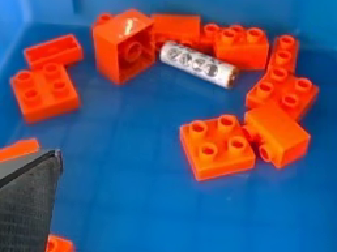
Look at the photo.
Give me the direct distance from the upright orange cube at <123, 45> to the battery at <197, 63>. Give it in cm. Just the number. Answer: 4.2
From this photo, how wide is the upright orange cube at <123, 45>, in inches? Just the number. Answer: 1.3
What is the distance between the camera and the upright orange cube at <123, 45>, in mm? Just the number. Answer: 282
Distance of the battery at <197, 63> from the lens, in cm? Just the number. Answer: 28.6
